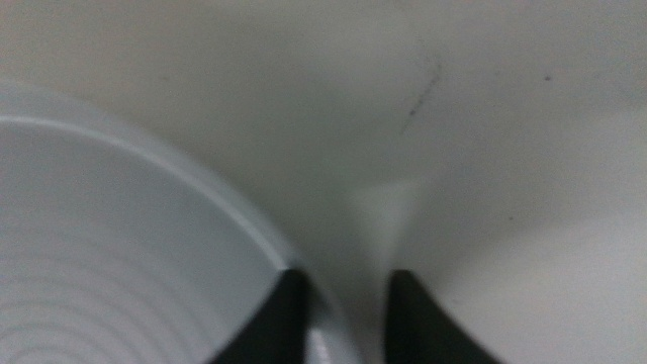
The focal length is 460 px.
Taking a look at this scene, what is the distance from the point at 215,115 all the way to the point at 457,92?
5.4 cm

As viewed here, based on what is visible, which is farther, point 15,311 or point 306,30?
point 15,311

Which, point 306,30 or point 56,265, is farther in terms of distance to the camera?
point 56,265

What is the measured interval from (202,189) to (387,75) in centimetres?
5.0

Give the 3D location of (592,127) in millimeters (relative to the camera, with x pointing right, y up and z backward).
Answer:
(58, 12, -97)

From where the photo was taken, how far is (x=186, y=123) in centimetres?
10.6

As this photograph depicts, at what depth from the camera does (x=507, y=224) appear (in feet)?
0.34

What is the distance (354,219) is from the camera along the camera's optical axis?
0.11 m

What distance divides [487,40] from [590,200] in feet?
0.14

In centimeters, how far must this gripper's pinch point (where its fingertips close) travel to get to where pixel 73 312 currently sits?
7.2

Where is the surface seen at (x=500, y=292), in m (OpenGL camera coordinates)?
(0.043, -0.025, -0.107)

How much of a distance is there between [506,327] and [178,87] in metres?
0.10

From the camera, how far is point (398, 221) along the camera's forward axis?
106 mm

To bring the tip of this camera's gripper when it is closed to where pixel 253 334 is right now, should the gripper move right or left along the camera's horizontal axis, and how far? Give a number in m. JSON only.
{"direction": "left", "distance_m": 0.019}

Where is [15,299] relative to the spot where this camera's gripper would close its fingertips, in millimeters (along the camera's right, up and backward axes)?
(-89, 1, -5)

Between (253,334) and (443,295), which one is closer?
(253,334)

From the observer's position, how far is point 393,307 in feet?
0.34

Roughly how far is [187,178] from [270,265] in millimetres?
29

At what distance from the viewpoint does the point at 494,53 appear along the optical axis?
0.316ft

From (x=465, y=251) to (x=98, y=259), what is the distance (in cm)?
9.1

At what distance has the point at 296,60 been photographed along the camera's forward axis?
0.10 meters

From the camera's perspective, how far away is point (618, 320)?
10.5 cm

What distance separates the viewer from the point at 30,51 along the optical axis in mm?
106

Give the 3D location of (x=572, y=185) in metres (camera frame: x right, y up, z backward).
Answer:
(0.056, 0.000, -0.100)
